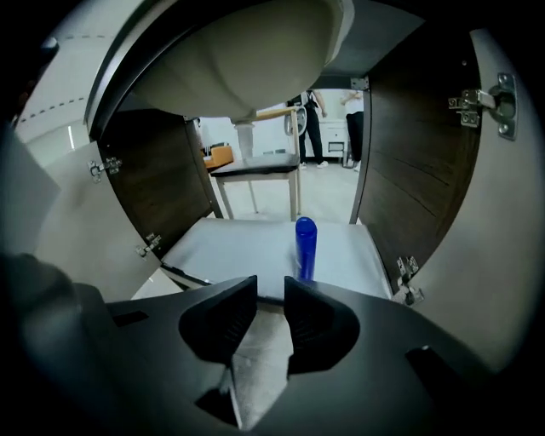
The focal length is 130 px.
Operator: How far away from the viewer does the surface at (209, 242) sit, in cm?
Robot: Roughly 45.0 cm from the viewpoint.
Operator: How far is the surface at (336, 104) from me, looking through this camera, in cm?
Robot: The surface at (336, 104) sits about 186.2 cm away.
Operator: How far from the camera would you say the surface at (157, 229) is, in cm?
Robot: Estimated at 40.9 cm.
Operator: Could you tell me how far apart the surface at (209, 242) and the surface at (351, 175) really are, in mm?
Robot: I get 1814 mm.
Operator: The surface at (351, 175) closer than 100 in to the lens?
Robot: Yes.
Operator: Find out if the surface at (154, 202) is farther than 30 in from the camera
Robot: No.
